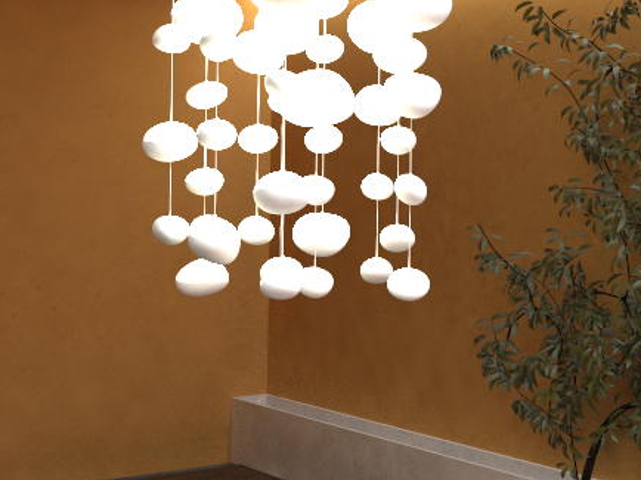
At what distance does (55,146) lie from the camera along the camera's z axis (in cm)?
751

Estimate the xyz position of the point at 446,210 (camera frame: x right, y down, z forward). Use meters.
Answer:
(0.66, -0.15, 6.79)

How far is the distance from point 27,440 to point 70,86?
6.52 feet

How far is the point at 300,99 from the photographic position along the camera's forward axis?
8.62 ft

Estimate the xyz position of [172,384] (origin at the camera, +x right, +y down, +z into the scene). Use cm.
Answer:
(-87, 86, 797)

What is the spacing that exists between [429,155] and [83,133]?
204 cm

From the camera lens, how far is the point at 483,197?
6535mm

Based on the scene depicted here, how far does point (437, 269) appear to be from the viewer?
6858 mm

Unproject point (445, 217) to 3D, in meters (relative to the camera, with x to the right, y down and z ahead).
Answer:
(0.65, -0.12, 6.80)

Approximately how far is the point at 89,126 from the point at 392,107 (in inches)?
206

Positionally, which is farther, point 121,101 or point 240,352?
point 240,352

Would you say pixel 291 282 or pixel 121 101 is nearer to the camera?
pixel 291 282

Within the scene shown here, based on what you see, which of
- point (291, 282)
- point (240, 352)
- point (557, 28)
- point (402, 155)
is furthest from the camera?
point (240, 352)

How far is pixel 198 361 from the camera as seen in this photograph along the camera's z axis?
8.06 m

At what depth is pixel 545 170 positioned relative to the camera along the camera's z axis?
615 cm

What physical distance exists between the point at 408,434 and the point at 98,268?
2048 millimetres

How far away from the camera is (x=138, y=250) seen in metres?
7.81

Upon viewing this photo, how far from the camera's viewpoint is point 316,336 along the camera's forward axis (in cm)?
785

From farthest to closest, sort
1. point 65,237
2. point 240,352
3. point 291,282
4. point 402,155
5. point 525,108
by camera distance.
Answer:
point 240,352 → point 65,237 → point 402,155 → point 525,108 → point 291,282

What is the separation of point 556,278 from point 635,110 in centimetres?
89

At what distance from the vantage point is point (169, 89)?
787cm

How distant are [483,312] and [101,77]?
8.77 ft

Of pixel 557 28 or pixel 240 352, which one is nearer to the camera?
pixel 557 28
